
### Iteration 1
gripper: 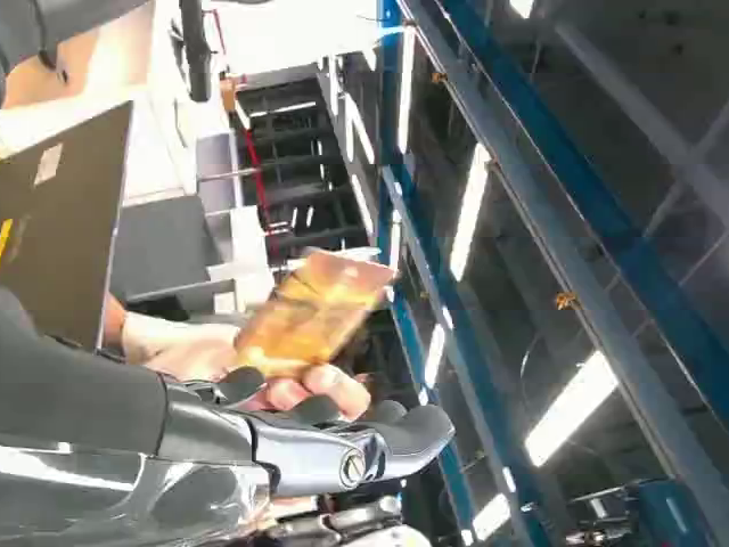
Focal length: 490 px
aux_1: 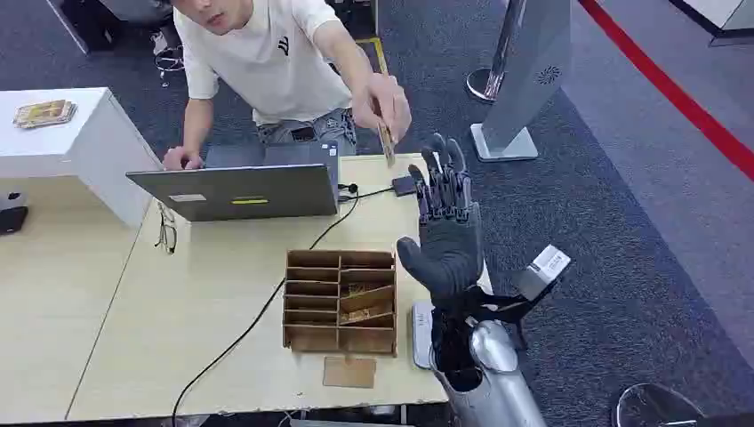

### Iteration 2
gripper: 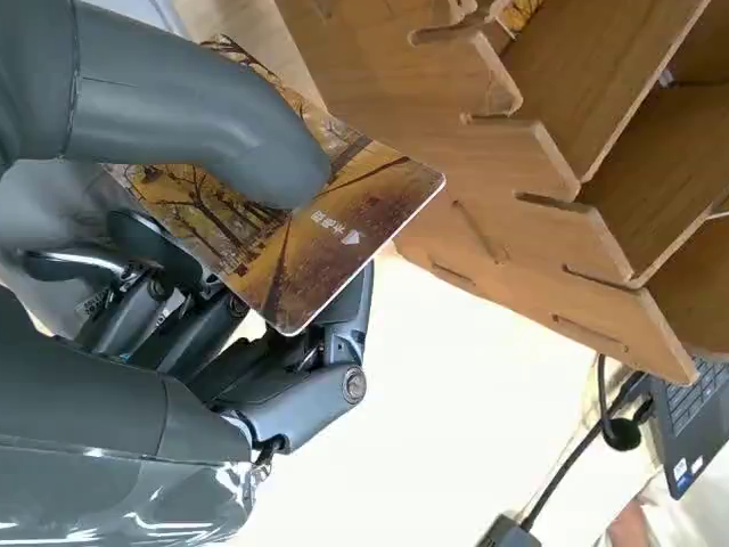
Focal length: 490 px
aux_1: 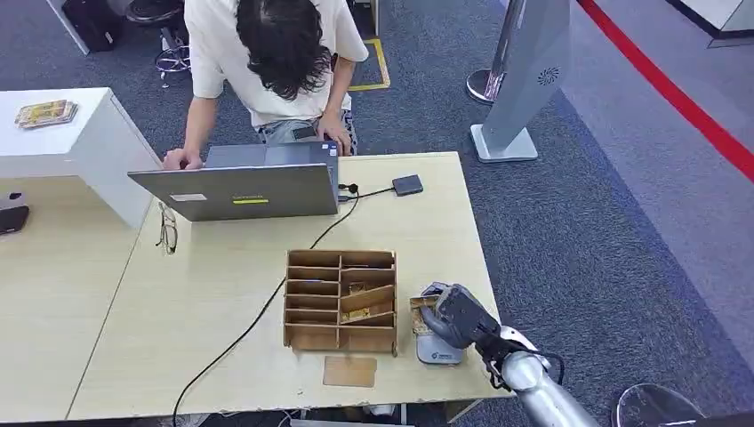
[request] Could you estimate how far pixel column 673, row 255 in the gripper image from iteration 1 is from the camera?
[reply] Maybe 2.74 meters.
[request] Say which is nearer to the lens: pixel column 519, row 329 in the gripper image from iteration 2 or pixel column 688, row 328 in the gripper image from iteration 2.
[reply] The closer one is pixel column 688, row 328 in the gripper image from iteration 2.
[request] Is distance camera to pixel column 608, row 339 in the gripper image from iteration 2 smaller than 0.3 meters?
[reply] yes
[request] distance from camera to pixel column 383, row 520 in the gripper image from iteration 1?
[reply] Around 2.08 meters.
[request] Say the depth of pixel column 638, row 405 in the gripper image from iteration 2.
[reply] I'd estimate 0.43 meters.
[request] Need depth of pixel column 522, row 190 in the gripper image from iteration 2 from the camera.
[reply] I'd estimate 0.13 meters.
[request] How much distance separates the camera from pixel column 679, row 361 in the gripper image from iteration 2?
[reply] It's 0.14 meters away.
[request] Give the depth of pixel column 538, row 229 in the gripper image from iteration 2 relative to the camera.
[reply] I'd say 0.14 meters.
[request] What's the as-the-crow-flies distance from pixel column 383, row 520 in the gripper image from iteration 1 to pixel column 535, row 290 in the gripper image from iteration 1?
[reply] 2.35 meters
